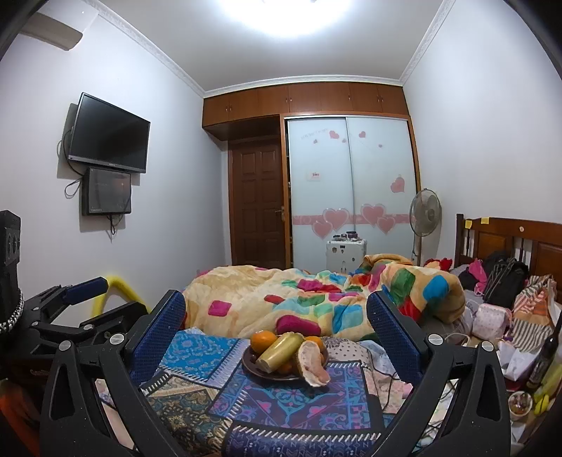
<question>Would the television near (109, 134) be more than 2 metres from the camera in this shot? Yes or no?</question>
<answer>no</answer>
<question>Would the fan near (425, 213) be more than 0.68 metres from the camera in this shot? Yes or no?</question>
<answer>yes</answer>
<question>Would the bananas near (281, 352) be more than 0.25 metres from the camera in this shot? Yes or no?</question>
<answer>yes</answer>
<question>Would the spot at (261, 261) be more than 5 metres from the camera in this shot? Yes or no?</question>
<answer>no</answer>
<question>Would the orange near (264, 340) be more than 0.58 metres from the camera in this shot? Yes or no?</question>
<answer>no</answer>
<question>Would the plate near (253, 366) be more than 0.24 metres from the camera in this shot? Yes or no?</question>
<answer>yes</answer>
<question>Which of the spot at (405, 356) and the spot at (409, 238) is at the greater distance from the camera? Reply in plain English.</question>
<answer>Of the pair the spot at (405, 356) and the spot at (409, 238), the one farther out is the spot at (409, 238).</answer>
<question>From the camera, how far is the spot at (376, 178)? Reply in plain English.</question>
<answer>The depth at the spot at (376, 178) is 2.13 metres.</answer>
